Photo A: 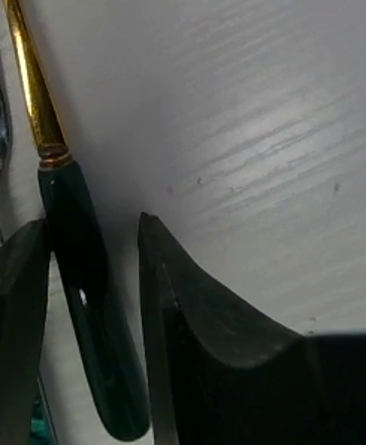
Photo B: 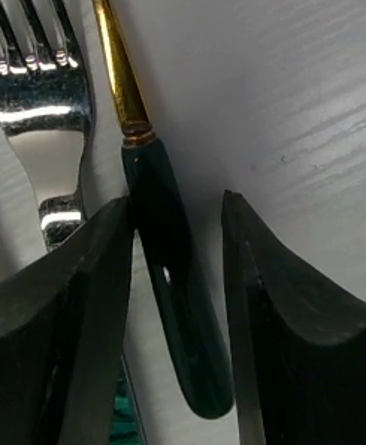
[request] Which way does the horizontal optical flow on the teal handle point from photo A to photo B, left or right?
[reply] right
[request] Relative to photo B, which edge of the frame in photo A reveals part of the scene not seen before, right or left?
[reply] right
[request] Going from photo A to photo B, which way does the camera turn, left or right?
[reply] left
